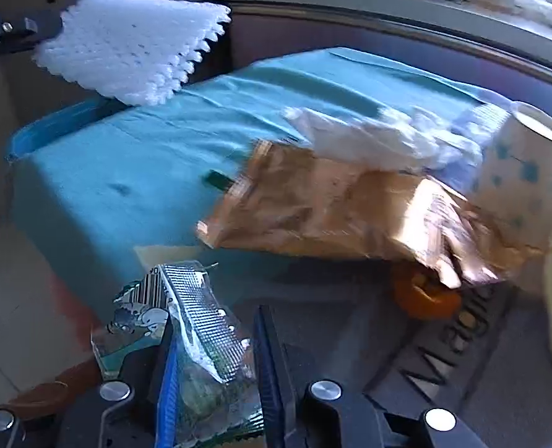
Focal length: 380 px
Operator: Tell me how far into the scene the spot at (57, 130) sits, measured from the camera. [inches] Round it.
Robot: 19 in.
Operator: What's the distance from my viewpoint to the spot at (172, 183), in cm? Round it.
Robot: 24 cm.
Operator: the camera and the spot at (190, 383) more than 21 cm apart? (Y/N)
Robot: N.
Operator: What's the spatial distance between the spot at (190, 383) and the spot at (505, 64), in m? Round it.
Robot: 0.71 m.
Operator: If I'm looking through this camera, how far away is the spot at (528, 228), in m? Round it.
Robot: 0.16 m.
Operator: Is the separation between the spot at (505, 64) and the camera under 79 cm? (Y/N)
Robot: Y.
